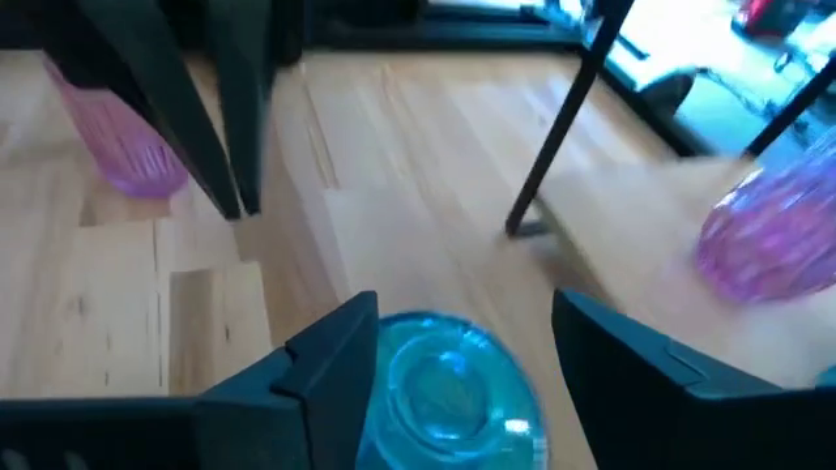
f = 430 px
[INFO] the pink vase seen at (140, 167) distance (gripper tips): 0.224 meters
